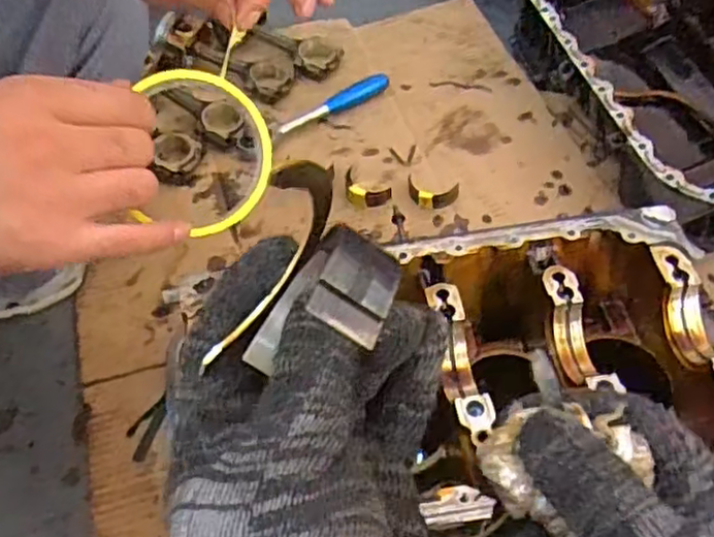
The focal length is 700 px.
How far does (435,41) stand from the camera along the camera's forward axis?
1063 millimetres

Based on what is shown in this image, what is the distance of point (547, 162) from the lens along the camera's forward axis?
0.890m

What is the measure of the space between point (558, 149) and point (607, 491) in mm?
737

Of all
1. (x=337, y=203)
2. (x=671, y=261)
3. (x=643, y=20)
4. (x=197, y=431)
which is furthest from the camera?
(x=643, y=20)

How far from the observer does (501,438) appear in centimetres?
23.7

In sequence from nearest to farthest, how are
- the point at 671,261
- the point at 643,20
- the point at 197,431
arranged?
the point at 197,431 < the point at 671,261 < the point at 643,20

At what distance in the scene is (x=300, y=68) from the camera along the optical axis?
1046 millimetres

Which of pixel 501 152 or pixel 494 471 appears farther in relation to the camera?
pixel 501 152

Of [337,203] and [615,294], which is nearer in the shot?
[615,294]

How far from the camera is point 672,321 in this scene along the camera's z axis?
556 mm

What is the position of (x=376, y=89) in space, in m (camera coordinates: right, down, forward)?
(0.027, -0.256, 1.001)

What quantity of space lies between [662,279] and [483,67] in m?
0.557

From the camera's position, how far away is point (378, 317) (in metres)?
0.184

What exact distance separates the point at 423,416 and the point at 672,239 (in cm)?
40.5

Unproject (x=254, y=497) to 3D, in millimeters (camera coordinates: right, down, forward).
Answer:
(-27, 61, 186)

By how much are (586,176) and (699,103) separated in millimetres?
227

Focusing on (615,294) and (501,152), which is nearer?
(615,294)

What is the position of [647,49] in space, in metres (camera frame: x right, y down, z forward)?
(0.417, -0.315, 1.004)

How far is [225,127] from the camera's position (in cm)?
97.1

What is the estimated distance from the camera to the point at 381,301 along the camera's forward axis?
0.185 m

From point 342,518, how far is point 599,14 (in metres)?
1.036

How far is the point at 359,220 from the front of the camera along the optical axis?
2.907ft

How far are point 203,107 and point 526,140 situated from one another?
0.451 metres
